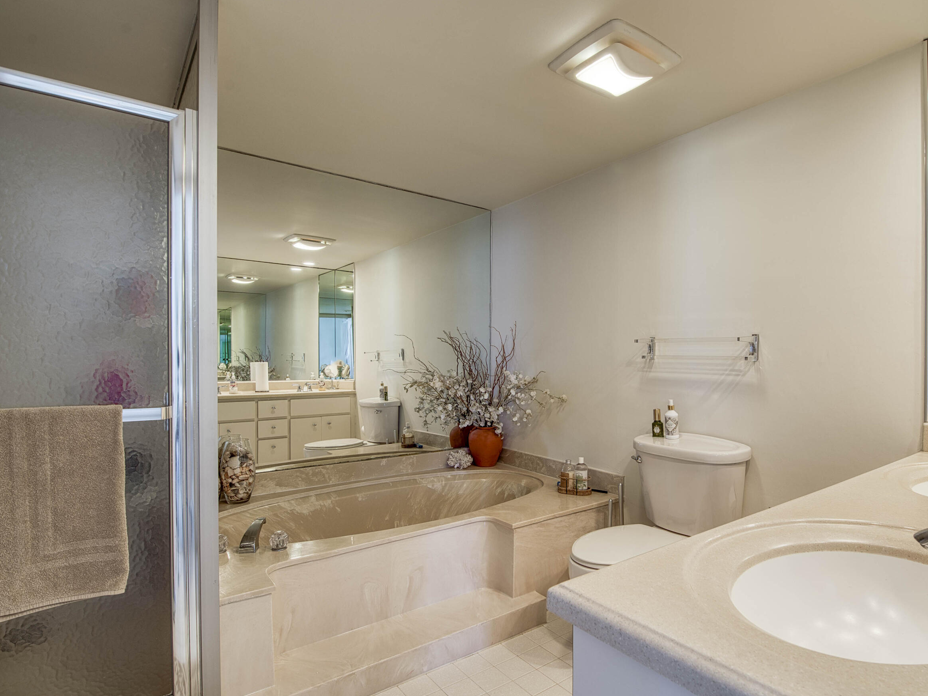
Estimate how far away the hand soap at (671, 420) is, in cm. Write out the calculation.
Endpoints: (671, 399), (672, 440)
Physical size ≈ 18.2 cm
Size in the image = √((672 - 671)² + (440 - 399)²) = 41 px
Focal length ≈ 500 px
Depth = focal length × physical size / size in the image = 500 × 18.2 / 41 = 222.0 cm
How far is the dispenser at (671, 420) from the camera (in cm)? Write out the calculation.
Endpoints: (671, 399), (671, 440)
Physical size ≈ 18.3 cm
Size in the image = 440 - 399 = 41 px
Depth = focal length × physical size / size in the image = 500 × 18.3 / 41 = 223.2 cm
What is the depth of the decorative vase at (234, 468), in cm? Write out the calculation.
Endpoints: (235, 434), (238, 503)
Physical size ≈ 33.6 cm
Size in the image = √((238 - 235)² + (503 - 434)²) = 69 px
Depth = focal length × physical size / size in the image = 500 × 33.6 / 69 = 243.5 cm
